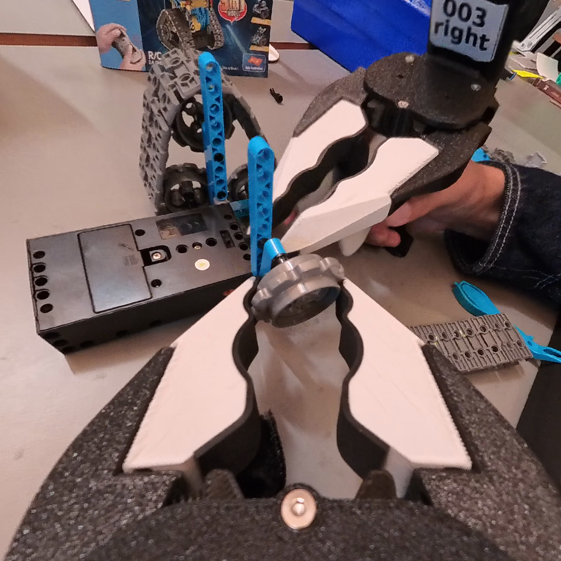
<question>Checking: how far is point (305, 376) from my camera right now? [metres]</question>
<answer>About 0.181 metres.</answer>
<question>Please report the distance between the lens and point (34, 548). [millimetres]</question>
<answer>About 49 millimetres.</answer>
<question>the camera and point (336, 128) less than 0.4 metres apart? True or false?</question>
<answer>True.</answer>
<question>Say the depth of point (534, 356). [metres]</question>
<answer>About 0.228 metres.</answer>
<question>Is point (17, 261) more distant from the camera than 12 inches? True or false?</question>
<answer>False.</answer>
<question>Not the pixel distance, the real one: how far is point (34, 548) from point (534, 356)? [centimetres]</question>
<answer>About 30.4 centimetres.</answer>
